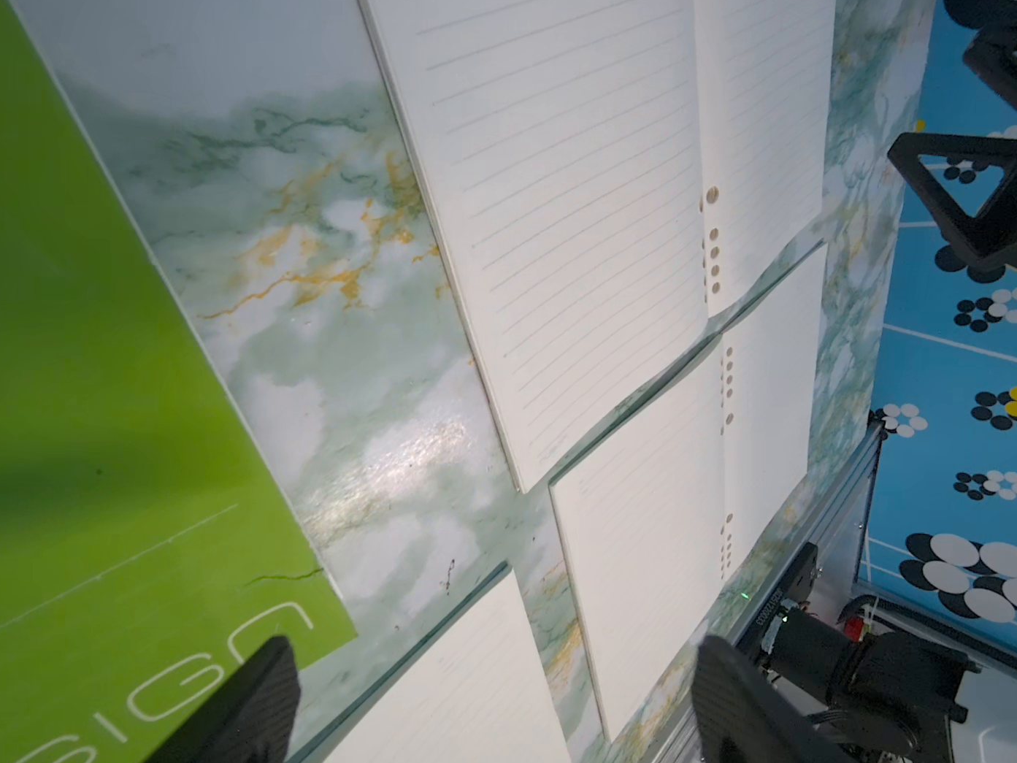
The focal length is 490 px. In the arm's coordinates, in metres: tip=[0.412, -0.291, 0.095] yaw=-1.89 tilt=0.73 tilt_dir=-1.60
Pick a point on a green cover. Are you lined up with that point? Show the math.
Green cover: at (36, 546)
Where the gripper would land if lowered vertically: (322, 506)
Offset right in the picture ≈ -0.064 m
Offset up in the picture ≈ 0.015 m (measured in the arm's xy plane; from this camera angle, the point appears below the landing spot)
Picture right, in the arm's axes = (cos(yaw), sin(yaw)) = (cos(-1.89), sin(-1.89)) = (-0.314, -0.949)
Picture up, in the arm's axes = (-sin(yaw), cos(yaw)) = (0.949, -0.314)
Move = offset right · picture right + offset up · picture up = -0.064 · (-0.314, -0.949) + 0.015 · (0.949, -0.314) = (0.034, 0.056) m
Goal = tip + move = (0.412, -0.291) + (0.034, 0.056) = (0.446, -0.235) m
Length of the move = √(0.034² + 0.056²) = 0.066 m
Lined up (within 0.02 m)? 0.066 ≥ 0.02, so no
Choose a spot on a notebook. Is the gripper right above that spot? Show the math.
Notebook: at (557, 105)
Where the gripper would land if lowered vertically: (322, 506)
Offset right in the picture ≈ 0.092 m
Offset up in the picture ≈ 0.116 m
Picture right, in the arm's axes = (cos(yaw), sin(yaw)) = (cos(-1.89), sin(-1.89)) = (-0.314, -0.949)
Picture up, in the arm's axes = (-sin(yaw), cos(yaw)) = (0.949, -0.314)
Move = offset right · picture right + offset up · picture up = 0.092 · (-0.314, -0.949) + 0.116 · (0.949, -0.314) = (0.081, -0.124) m
Goal = tip + move = (0.412, -0.291) + (0.081, -0.124) = (0.493, -0.415) m
Length of the move = √(0.081² + (-0.124)²) = 0.148 m
Lined up (within 0.02 m)? 0.148 ≥ 0.02, so no
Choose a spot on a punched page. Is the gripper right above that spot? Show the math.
Punched page: at (639, 497)
Where the gripper would land if lowered vertically: (322, 506)
Offset right in the picture ≈ 0.175 m
Offset up in the picture ≈ -0.056 m
Picture right, in the arm's axes = (cos(yaw), sin(yaw)) = (cos(-1.89), sin(-1.89)) = (-0.314, -0.949)
Picture up, in the arm's axes = (-sin(yaw), cos(yaw)) = (0.949, -0.314)
Move = offset right · picture right + offset up · picture up = 0.175 · (-0.314, -0.949) + (-0.056) · (0.949, -0.314) = (-0.108, -0.148) m
Goal = tip + move = (0.412, -0.291) + (-0.108, -0.148) = (0.304, -0.439) m
Length of the move = √((-0.108)² + (-0.148)²) = 0.183 m
Lined up (within 0.02 m)? 0.183 ≥ 0.02, so no
